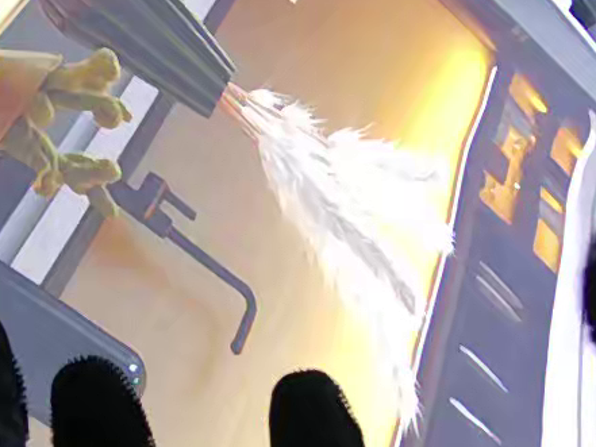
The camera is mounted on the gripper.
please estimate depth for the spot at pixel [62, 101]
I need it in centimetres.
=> The depth is 59.1 centimetres.
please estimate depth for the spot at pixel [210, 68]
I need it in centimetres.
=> The depth is 71.7 centimetres.
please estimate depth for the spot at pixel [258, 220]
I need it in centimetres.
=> The depth is 68.2 centimetres.
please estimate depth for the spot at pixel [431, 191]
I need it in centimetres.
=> The depth is 86.9 centimetres.
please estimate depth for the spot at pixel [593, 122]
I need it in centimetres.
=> The depth is 117.6 centimetres.
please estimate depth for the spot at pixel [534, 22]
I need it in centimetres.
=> The depth is 117.2 centimetres.
